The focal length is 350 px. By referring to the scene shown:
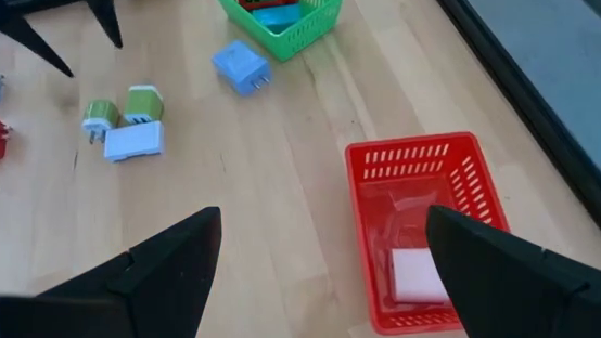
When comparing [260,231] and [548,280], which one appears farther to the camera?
[260,231]

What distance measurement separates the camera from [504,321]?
0.245ft

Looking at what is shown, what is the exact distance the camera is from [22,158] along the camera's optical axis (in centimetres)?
40.4

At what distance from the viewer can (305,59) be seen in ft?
1.421

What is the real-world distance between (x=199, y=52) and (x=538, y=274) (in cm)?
46.0

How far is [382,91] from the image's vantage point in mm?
402

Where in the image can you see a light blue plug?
(240,66)

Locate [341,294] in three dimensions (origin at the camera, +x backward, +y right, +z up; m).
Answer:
(-0.312, 0.036, -0.110)

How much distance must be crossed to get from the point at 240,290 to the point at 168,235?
0.841 ft

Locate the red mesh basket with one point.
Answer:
(426, 185)

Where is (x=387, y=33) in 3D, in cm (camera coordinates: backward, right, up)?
(-44.1, 11.0, 17.1)

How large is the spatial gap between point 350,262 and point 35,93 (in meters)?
0.449

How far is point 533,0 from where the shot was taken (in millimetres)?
1572

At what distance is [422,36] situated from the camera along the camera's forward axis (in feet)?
1.422

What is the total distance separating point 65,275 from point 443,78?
448 millimetres

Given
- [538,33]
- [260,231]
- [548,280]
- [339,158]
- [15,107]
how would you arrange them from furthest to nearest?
[538,33]
[15,107]
[339,158]
[260,231]
[548,280]

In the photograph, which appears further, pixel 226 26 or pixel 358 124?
pixel 226 26

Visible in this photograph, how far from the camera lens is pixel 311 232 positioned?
1.110 feet

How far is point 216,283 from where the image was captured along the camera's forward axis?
32.5 cm
